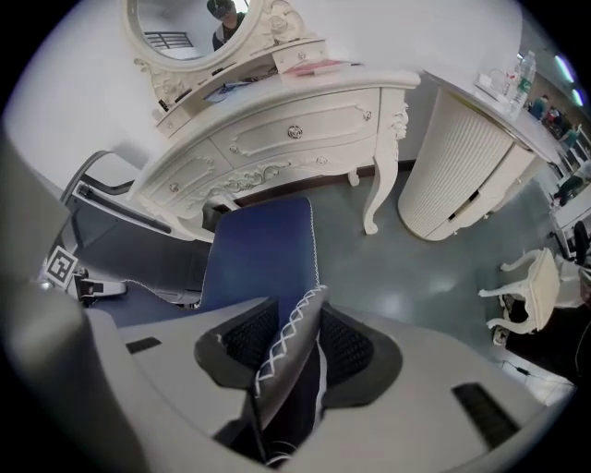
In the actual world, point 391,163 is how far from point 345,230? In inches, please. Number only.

21.5

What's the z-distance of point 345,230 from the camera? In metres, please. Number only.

0.870

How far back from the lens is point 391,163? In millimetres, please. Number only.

358

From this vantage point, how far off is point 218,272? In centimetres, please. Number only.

37.6

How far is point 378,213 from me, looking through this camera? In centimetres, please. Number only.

84.6

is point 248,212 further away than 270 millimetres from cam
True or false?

True.

